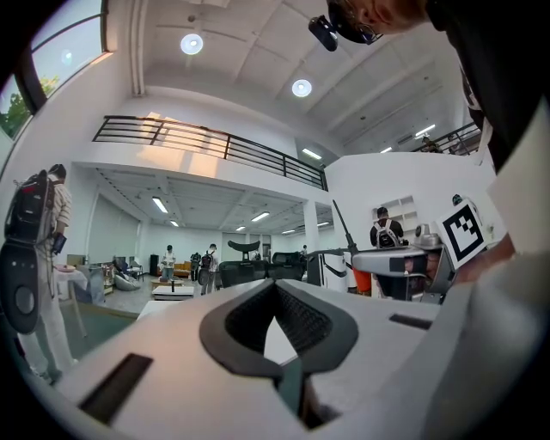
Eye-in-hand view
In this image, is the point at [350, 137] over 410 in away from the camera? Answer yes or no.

no

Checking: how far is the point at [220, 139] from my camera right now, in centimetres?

Approximately 239.5 cm.

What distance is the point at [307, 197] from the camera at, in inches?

Roughly 122.7 in from the viewpoint.

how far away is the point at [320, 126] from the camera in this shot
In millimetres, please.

It's about 4465 mm away.

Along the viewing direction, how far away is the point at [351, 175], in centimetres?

Roughly 310.7 cm.

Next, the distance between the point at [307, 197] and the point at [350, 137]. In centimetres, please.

~435.5 cm

